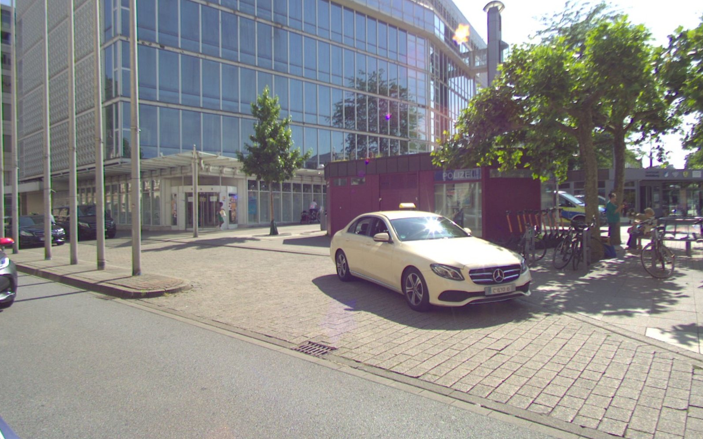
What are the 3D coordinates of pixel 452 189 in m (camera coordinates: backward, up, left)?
(-16.21, 1.07, -3.72)

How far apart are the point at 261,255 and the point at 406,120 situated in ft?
128

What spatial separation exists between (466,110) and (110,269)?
10.8 meters

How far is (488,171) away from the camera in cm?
1528

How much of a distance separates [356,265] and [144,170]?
23.4 metres

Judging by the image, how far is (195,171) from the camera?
68.9ft

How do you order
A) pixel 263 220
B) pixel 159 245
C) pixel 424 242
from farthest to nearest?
pixel 263 220, pixel 159 245, pixel 424 242

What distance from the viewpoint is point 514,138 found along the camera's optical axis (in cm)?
1337

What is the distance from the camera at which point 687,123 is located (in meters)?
14.4

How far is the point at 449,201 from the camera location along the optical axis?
638 inches

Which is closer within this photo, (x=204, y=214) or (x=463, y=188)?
(x=463, y=188)

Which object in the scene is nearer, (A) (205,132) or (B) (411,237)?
(B) (411,237)

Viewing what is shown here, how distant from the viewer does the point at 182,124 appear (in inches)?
1294

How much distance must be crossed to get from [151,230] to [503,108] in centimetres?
2448

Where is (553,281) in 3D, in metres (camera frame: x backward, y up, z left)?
(-8.36, -1.12, -3.78)

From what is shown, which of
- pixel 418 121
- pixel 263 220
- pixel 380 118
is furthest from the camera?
pixel 418 121

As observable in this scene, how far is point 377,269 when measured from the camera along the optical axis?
7704 mm

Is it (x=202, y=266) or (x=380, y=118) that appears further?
(x=380, y=118)

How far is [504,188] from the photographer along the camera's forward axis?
15.4 meters

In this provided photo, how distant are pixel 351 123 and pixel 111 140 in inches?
891

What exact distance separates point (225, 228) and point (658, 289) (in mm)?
24172

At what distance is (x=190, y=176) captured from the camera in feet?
85.0

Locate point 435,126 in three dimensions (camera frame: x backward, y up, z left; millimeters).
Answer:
(-54758, 11399, -10454)
